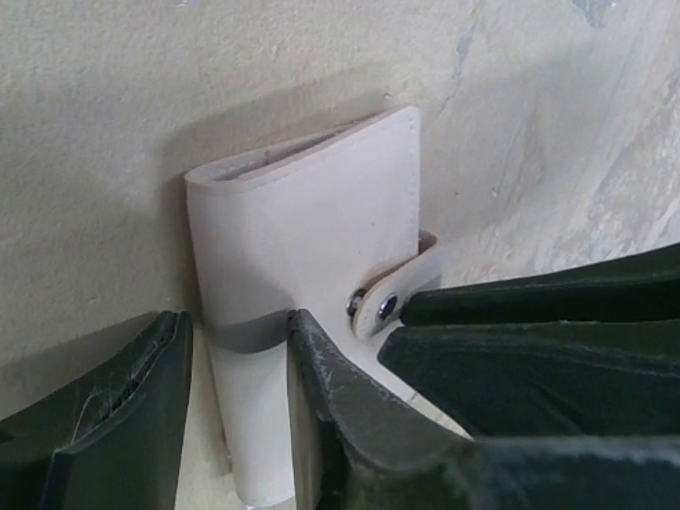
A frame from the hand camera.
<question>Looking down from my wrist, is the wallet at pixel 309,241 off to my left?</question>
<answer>No</answer>
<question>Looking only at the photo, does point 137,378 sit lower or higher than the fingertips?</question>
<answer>Lower</answer>
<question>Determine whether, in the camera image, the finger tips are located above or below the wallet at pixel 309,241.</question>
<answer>Below</answer>
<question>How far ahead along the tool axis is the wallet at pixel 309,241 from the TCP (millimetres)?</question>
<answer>16 mm</answer>
